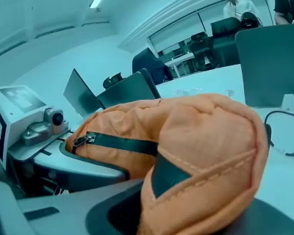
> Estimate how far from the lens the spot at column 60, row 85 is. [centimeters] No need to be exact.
~228 centimeters
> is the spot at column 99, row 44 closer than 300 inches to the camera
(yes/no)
yes
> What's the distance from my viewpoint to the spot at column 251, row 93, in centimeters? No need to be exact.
~25 centimeters
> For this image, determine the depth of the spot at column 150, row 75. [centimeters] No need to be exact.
~127 centimeters
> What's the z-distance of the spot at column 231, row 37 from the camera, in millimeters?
~828 millimeters
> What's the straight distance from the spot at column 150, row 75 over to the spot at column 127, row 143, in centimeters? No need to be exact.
~126 centimeters
